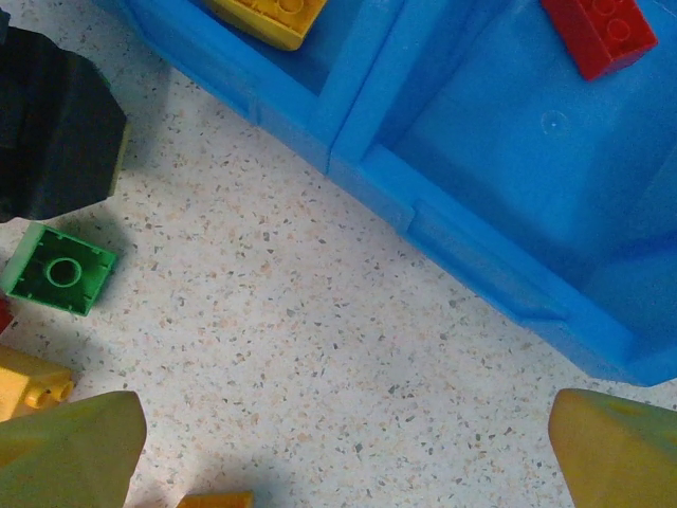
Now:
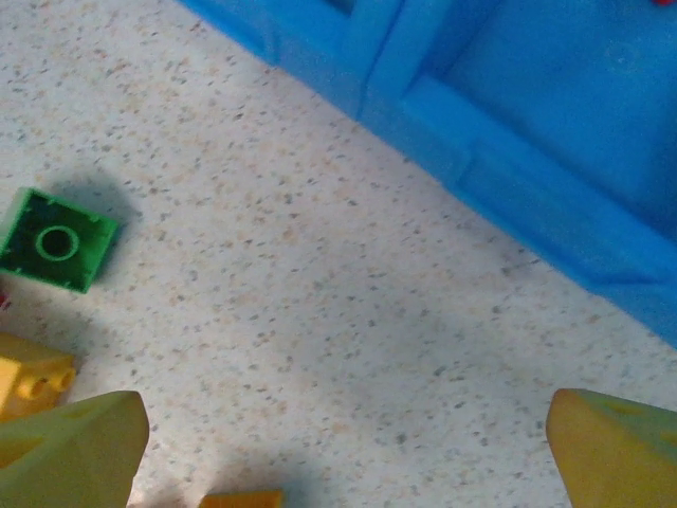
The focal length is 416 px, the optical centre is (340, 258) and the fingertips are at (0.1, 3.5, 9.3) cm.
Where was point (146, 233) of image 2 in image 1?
[141, 263]
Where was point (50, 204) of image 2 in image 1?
[60, 239]
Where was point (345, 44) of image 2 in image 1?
[313, 120]
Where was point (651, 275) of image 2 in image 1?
[564, 314]
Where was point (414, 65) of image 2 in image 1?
[368, 139]
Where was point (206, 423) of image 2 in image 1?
[188, 432]
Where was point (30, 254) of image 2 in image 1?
[40, 282]
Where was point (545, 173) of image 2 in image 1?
[472, 229]
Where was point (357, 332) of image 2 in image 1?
[322, 354]
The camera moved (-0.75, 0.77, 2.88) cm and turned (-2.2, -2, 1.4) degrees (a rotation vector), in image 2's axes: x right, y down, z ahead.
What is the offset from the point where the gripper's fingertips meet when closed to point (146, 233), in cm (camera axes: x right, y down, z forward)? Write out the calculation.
Match in image 1: (141, 263)
Lens distortion: small
Corrected for the turn = (141, 263) rotated by (2.2, 2, -1.4) degrees = (159, 252)
Shift in y = 252 − 233 = 19 px
Pixels from centre = 252 − 258 = -6 px
Depth = (focal length × move down − pixels from centre × move ahead) ÷ shift = (416 × 0.77 − (-6) × 2.88) ÷ 19 = (320.32 − (-17.28)) ÷ 19 = 337.6 ÷ 19 = 17.8 cm
Right of the camera = (x − centre x) × depth ÷ focal length = (146 − 340) × 17.8 ÷ 416 = -8.3 cm
Down from the camera = (y − centre y) × depth ÷ focal length = (233 − 258) × 17.8 ÷ 416 = -1.1 cm
Offset = (right, down, depth) − fingertips = (-8.3, -1.1, 17.8) − (0.1, 3.5, 9.3) = (-8.4, -4.6, 8.5) cm
Is that point where the fingertips would close? no
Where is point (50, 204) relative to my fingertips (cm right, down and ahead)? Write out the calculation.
Match in image 1: (60, 239)
Lens distortion: small
Corrected for the turn = (60, 239) rotated by (2.2, 2, -1.4) degrees = (79, 230)
Shift in x = 79 − 50 = 29 px
Pixels from centre = 79 − 340 = -261 px
Depth = (focal length × move right − pixels from centre × move ahead) ÷ shift = (416 × (-0.75) − (-261) × 2.88) ÷ 29 = (-312 − (-751.68)) ÷ 29 = 439.68 ÷ 29 = 15.2 cm
Right of the camera = (x − centre x) × depth ÷ focal length = (50 − 340) × 15.2 ÷ 416 = -10.6 cm
Down from the camera = (y − centre y) × depth ÷ focal length = (204 − 258) × 15.2 ÷ 416 = -2.0 cm
Offset = (right, down, depth) − fingertips = (-10.6, -2.0, 15.2) − (0.1, 3.5, 9.3) = (-10.7, -5.5, 5.9) cm
Is that point where the fingertips would close? no
